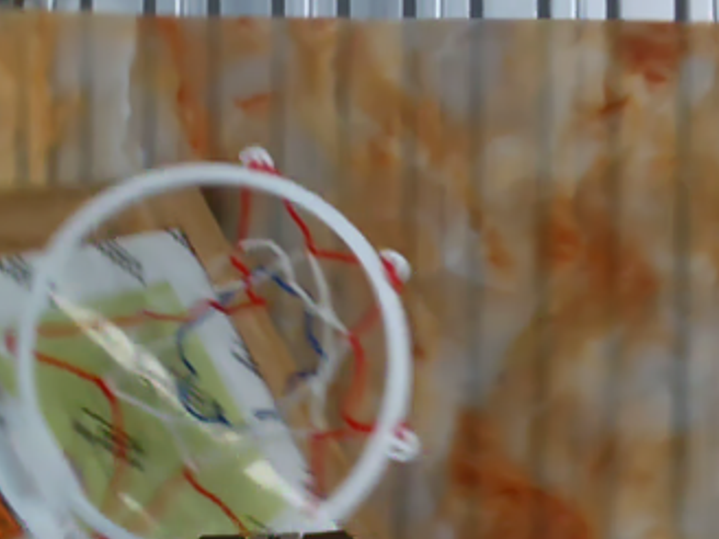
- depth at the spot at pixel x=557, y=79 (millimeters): 612
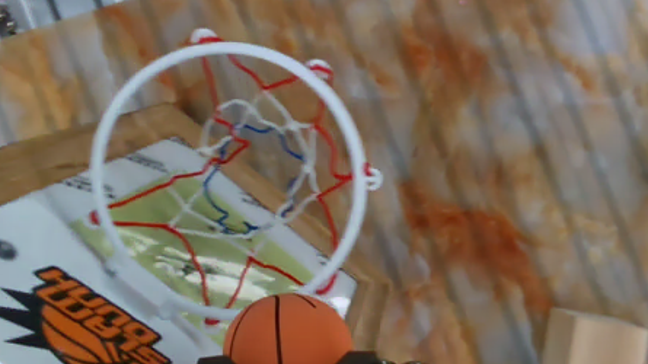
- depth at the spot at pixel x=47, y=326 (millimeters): 280
